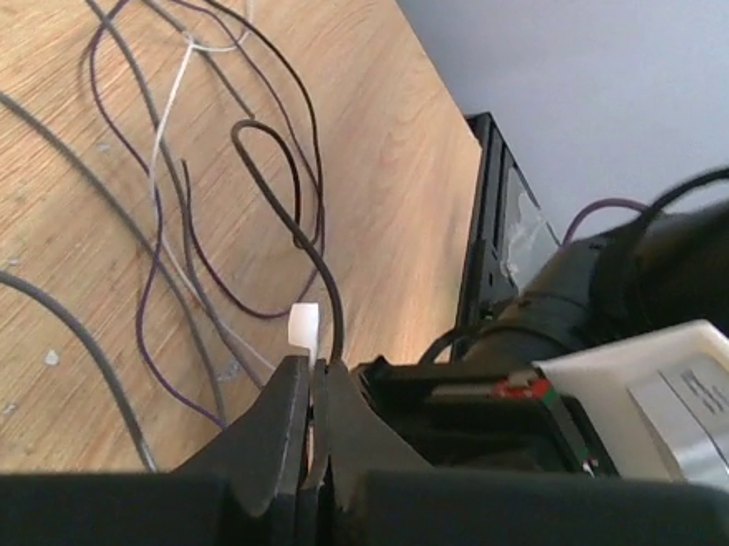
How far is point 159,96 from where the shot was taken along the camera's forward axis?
29.5 centimetres

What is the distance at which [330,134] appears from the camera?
0.423 m

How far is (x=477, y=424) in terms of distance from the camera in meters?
0.213

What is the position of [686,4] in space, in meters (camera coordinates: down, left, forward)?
(-0.248, -0.295, 0.632)

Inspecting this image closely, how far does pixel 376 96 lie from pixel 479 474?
1.602ft

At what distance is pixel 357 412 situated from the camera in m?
0.105

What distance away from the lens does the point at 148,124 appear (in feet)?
0.929

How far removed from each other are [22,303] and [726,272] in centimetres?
23.5

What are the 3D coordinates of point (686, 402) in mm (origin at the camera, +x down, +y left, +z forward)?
(33, -80, 168)

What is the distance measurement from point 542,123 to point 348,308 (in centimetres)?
45.4

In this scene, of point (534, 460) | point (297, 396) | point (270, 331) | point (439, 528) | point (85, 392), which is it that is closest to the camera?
point (439, 528)

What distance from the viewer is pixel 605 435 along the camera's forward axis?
7.89 inches

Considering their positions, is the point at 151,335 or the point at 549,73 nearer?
the point at 151,335

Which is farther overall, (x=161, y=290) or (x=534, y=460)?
(x=161, y=290)

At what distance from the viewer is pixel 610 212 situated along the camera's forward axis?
79.2 cm

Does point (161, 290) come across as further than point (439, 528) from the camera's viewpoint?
Yes

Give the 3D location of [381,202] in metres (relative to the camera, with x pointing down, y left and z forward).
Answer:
(-0.048, -0.011, 0.455)

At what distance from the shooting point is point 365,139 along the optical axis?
1.517 feet

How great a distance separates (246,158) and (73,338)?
14.9 cm

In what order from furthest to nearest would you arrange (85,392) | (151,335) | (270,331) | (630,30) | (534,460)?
(630,30) → (270,331) → (151,335) → (85,392) → (534,460)

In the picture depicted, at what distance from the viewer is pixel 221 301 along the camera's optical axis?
0.946 feet

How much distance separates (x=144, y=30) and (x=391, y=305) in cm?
21.8

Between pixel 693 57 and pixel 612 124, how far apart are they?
96 millimetres
